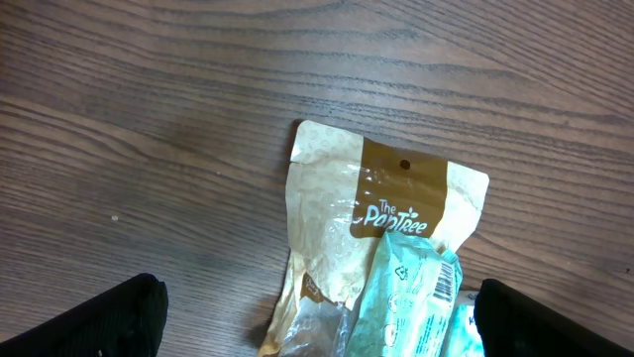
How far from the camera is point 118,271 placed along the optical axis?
22.4 centimetres

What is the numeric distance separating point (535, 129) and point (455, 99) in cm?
7.1

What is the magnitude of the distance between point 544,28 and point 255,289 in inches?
11.11

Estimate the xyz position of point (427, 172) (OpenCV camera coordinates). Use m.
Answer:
(0.075, -0.005, 0.221)

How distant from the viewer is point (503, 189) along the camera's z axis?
25.0 centimetres

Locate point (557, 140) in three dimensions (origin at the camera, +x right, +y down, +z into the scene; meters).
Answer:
(0.185, -0.030, 0.247)

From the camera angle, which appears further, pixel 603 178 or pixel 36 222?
pixel 603 178

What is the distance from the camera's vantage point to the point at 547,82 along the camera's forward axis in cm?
23.6

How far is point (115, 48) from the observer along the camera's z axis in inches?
7.64

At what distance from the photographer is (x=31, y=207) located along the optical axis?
207mm

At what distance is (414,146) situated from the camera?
233mm

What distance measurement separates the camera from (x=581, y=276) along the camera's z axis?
0.278m

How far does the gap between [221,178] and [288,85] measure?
0.077 meters

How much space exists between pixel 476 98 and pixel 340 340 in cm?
19.4

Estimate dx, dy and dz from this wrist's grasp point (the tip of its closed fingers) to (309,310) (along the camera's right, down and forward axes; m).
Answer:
(-0.005, 0.060, 0.134)

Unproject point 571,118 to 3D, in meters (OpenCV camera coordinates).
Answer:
(0.194, -0.047, 0.245)

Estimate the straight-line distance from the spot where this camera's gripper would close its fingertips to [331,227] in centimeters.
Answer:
10.0

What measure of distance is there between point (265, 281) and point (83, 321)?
180mm

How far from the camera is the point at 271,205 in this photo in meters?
0.228

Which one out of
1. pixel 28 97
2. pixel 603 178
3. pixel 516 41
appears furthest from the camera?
pixel 603 178

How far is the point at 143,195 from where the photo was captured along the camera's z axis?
0.215 m

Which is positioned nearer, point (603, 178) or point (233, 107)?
point (233, 107)

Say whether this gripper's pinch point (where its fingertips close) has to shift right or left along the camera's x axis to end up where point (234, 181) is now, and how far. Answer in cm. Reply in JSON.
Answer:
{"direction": "left", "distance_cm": 5.7}

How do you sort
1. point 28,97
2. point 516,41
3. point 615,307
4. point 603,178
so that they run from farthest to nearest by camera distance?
point 615,307, point 603,178, point 516,41, point 28,97

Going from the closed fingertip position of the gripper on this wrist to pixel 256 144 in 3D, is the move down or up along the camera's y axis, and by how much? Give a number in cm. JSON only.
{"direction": "up", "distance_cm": 5.7}

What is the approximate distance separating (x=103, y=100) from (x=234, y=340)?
0.633ft

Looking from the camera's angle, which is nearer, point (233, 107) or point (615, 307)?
point (233, 107)
